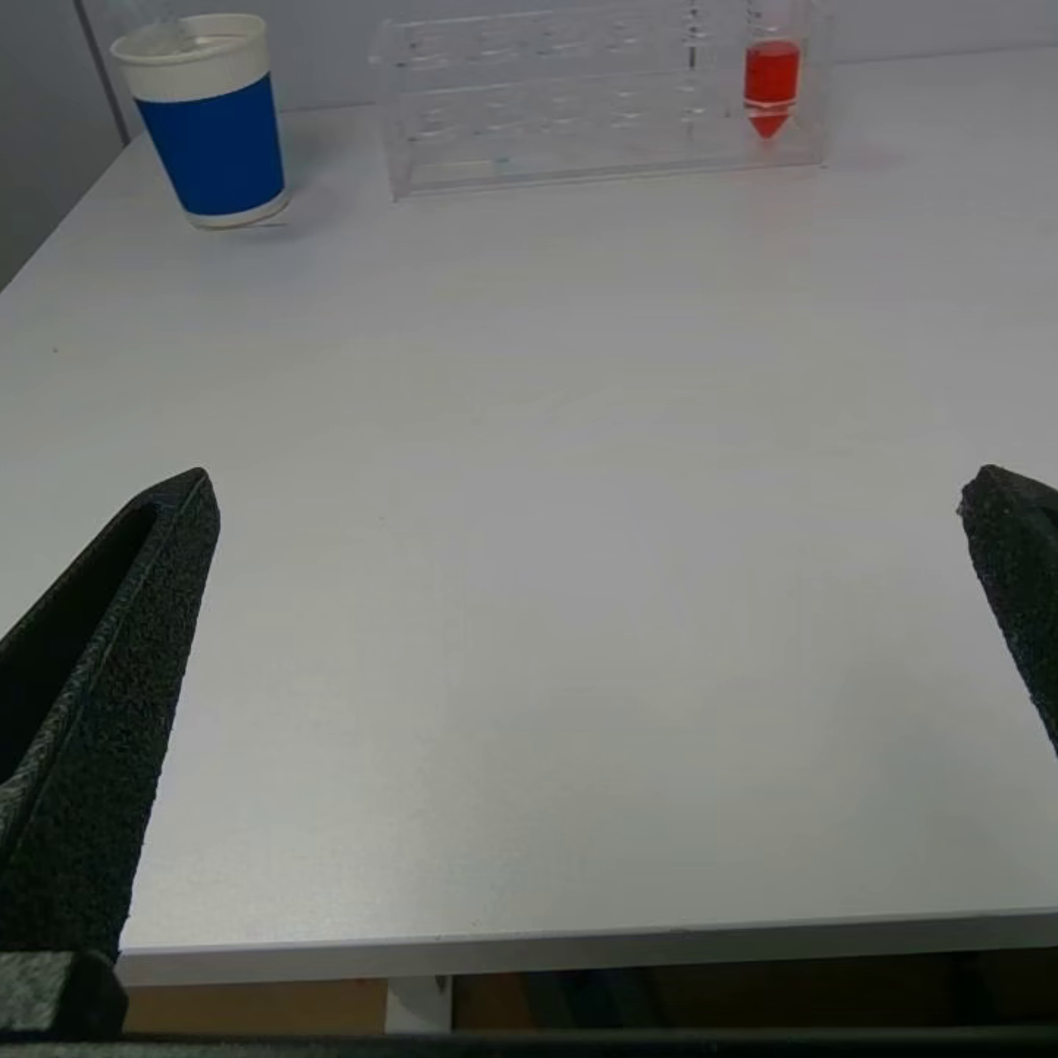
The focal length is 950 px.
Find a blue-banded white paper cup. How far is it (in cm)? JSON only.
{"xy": [206, 85], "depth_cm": 47.5}
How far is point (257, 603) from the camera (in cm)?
30.3
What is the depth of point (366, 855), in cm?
23.3
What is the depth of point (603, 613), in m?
0.287
